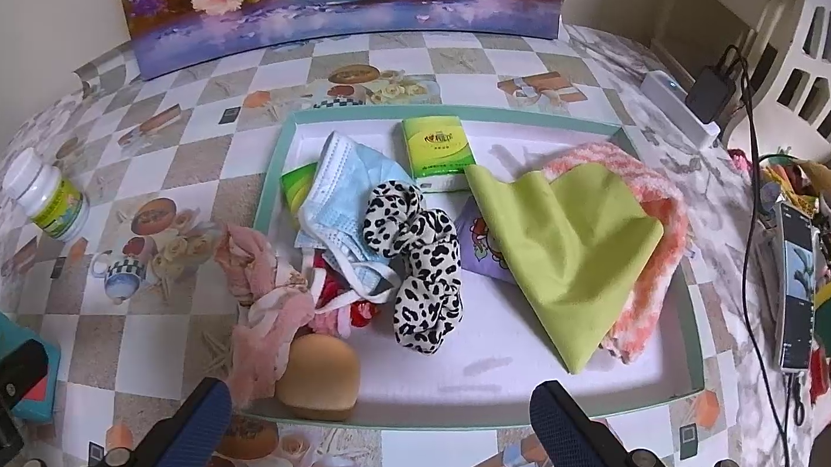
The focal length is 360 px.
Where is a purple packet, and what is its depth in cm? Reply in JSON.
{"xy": [479, 250], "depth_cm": 21.5}
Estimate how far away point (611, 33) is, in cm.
40.0
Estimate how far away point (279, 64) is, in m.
0.359
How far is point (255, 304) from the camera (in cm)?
17.0
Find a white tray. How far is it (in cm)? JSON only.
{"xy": [479, 381], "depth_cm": 19.7}
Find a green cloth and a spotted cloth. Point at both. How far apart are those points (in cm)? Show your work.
Green cloth: pixel (577, 239), depth ≈ 20.5 cm
Spotted cloth: pixel (401, 226), depth ≈ 18.4 cm
Offset across the image ≈ 11.6 cm
Depth offset = 20.5 − 18.4 = 2.1 cm
Distance = √(offset across the image² + depth offset²) = √(11.6² + 2.1²) = 11.8 cm
